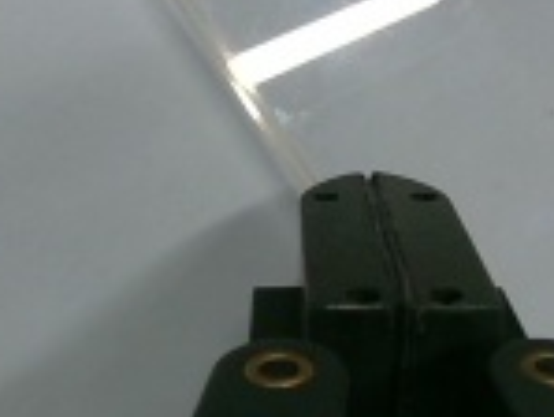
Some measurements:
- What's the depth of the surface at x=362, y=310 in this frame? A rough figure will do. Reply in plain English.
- The surface at x=362, y=310 sits about 8 centimeters away.
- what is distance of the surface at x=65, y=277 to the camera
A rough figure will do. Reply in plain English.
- Its depth is about 13 centimeters.
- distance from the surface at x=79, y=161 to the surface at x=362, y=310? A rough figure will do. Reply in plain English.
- Best guess: 7 centimeters.
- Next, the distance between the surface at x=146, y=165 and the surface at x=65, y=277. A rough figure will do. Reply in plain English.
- About 2 centimeters.
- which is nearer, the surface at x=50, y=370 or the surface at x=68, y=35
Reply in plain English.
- Going with the surface at x=50, y=370.
